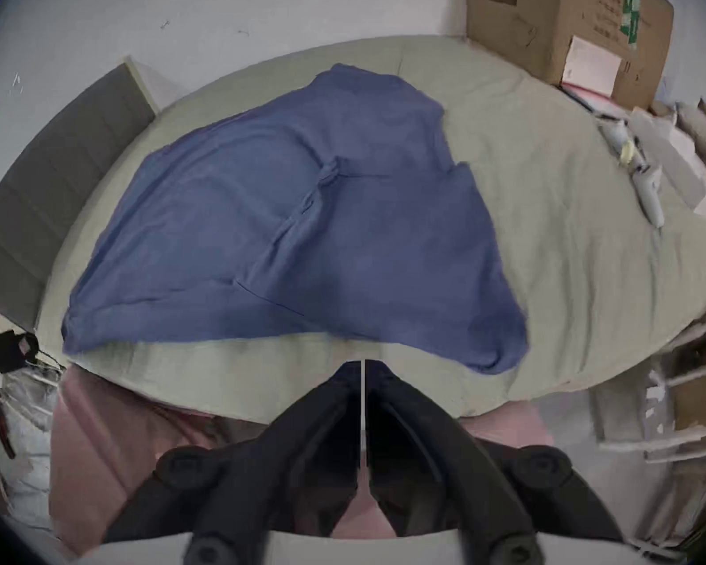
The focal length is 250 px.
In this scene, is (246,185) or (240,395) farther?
(246,185)

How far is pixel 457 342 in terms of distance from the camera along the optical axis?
0.559 feet

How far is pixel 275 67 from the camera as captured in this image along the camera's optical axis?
61.6 centimetres

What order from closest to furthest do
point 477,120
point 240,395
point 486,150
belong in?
point 240,395 → point 486,150 → point 477,120

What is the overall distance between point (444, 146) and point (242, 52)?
106.9cm

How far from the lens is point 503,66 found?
0.411 metres

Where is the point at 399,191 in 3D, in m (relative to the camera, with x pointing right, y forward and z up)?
(0.047, 0.243, 0.092)

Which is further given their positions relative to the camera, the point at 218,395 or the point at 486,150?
the point at 486,150

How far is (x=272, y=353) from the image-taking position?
0.196 metres

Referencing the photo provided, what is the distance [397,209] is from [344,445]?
0.672ft

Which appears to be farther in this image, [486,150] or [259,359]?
[486,150]

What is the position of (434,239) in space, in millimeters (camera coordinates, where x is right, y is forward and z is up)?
(72, 212, 37)

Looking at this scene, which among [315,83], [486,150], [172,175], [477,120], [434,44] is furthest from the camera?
[434,44]

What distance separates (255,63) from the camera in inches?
29.23

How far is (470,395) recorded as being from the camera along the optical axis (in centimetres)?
15.9

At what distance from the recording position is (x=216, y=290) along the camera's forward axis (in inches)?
8.94

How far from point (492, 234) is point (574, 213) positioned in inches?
4.74

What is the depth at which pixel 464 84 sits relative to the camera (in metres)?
0.354

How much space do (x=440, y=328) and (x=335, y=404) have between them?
0.121 meters

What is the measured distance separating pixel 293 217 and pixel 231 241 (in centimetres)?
7.5

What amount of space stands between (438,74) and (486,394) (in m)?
0.578

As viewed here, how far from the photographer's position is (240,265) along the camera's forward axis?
0.774 feet

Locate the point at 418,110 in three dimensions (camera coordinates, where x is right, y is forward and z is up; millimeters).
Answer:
(100, 317, 263)
